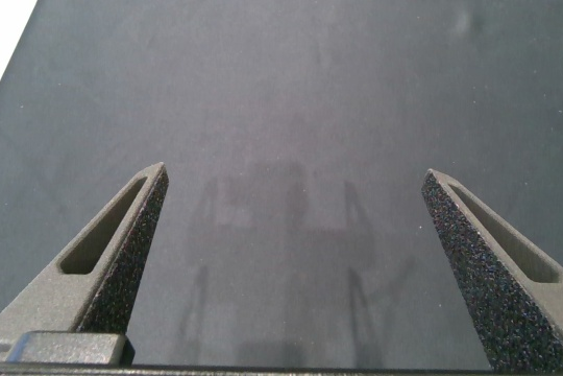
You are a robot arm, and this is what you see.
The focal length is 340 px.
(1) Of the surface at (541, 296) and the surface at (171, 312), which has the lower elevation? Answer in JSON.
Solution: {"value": "surface at (171, 312)"}
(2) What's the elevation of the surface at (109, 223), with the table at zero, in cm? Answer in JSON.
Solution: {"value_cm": 14.8}
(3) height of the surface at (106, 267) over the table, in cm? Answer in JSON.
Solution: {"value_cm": 16.0}
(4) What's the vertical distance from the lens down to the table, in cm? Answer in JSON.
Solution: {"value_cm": 23.8}
